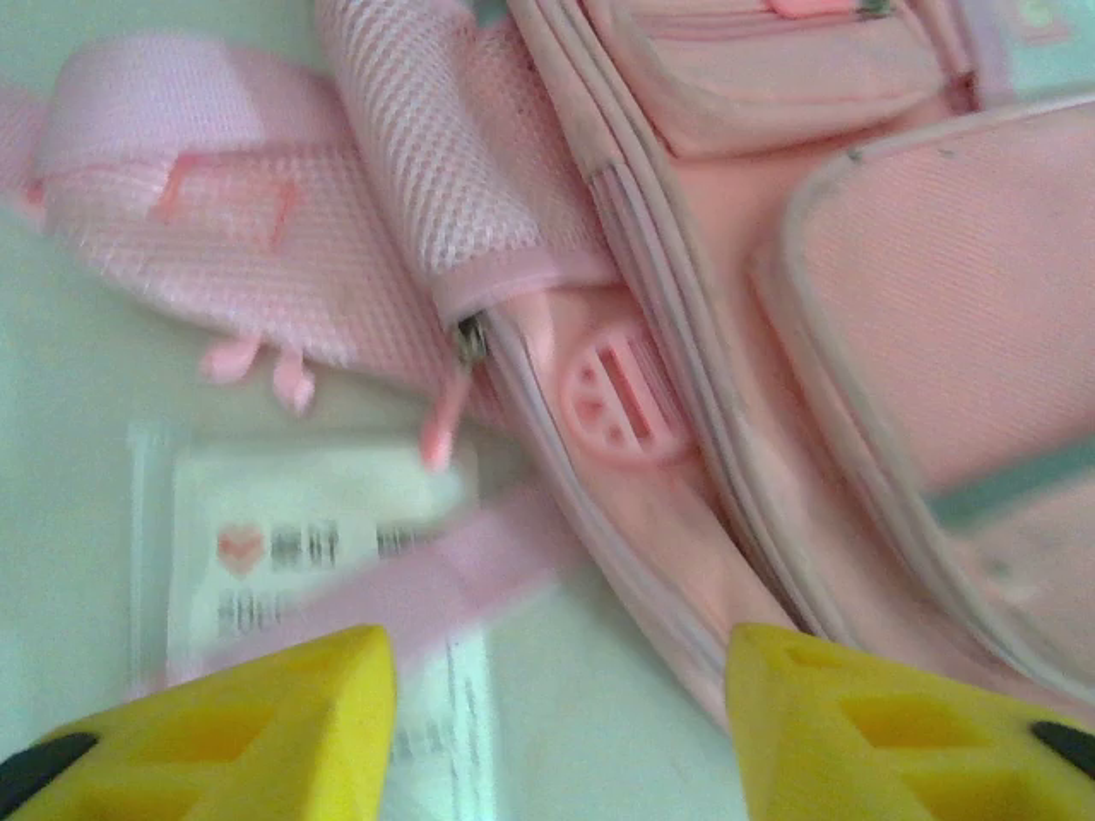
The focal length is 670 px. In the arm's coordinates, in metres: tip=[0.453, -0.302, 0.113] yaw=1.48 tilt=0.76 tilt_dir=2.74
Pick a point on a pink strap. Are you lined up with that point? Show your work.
Pink strap: pixel (430, 584)
Going straight down, the gripper lands at: (472, 622)
Gap right in the image ≈ -0.011 m
Gap up in the image ≈ 0.009 m
Image right, in the arm's axes = (cos(yaw), sin(yaw)) = (cos(1.48), sin(1.48)) = (0.091, 0.996)
Image up, in the arm's axes = (-sin(yaw), cos(yaw)) = (-0.996, 0.091)
Move = gap right · image right + gap up · image up = -0.011 · (0.091, 0.996) + 0.009 · (-0.996, 0.091) = (-0.010, -0.010) m
New position = tip + move = (0.453, -0.302) + (-0.010, -0.010) = (0.443, -0.312) m
Distance to move = √((-0.010)² + (-0.010)²) = 0.014 m
Lined up (within 0.02 m)? 0.014 < 0.02, so yes
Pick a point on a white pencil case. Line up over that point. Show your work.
White pencil case: pixel (283, 548)
Going straight down, the gripper lands at: (472, 622)
Gap right in the image ≈ -0.046 m
Gap up in the image ≈ 0.018 m
Image right, in the arm's axes = (cos(yaw), sin(yaw)) = (cos(1.48), sin(1.48)) = (0.091, 0.996)
Image up, in the arm's axes = (-sin(yaw), cos(yaw)) = (-0.996, 0.091)
Move = gap right · image right + gap up · image up = -0.046 · (0.091, 0.996) + 0.018 · (-0.996, 0.091) = (-0.022, -0.044) m
New position = tip + move = (0.453, -0.302) + (-0.022, -0.044) = (0.431, -0.346) m
Distance to move = √((-0.022)² + (-0.044)²) = 0.049 m
Lined up to begin with (within 0.02 m)? 0.049 ≥ 0.02, so no
